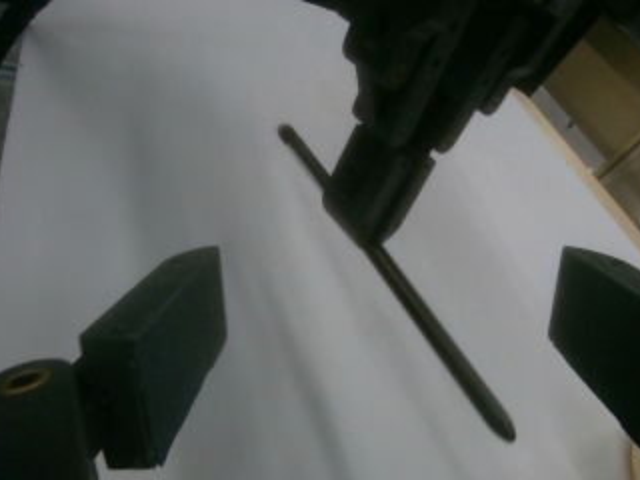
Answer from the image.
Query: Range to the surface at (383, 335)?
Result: ~22.0 cm
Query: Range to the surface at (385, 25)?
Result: ~11.0 cm
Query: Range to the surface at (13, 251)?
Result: ~17.7 cm
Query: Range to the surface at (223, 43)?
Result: ~32.8 cm
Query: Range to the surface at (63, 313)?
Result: ~16.9 cm
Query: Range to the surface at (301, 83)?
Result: ~33.9 cm
